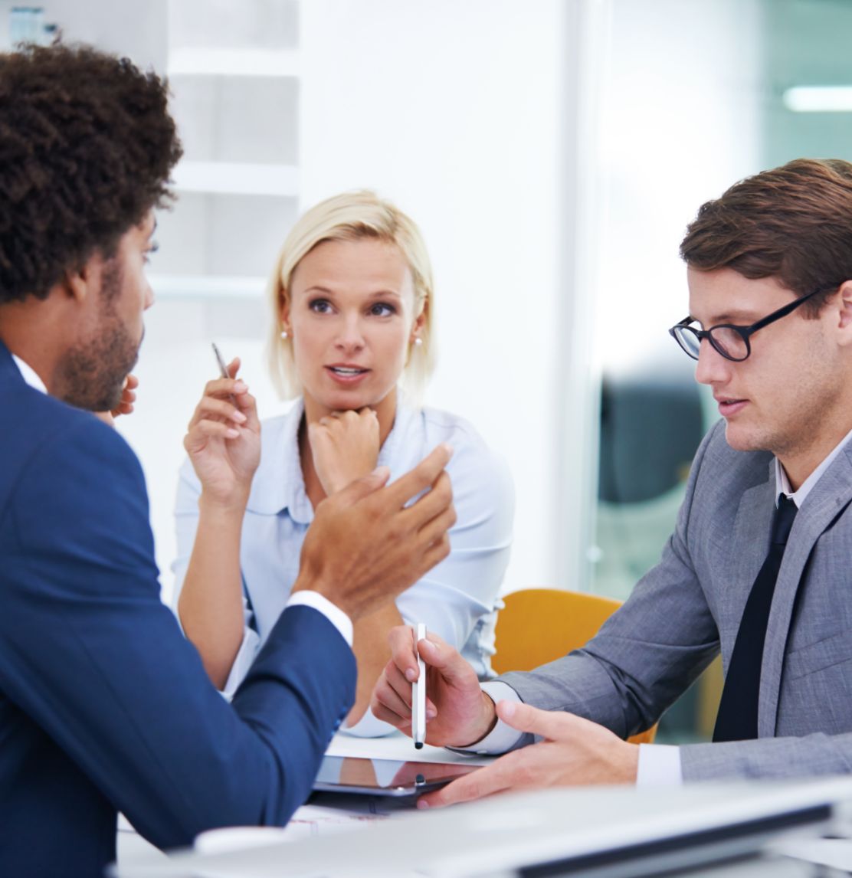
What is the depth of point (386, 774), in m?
1.96
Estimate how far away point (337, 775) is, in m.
1.94
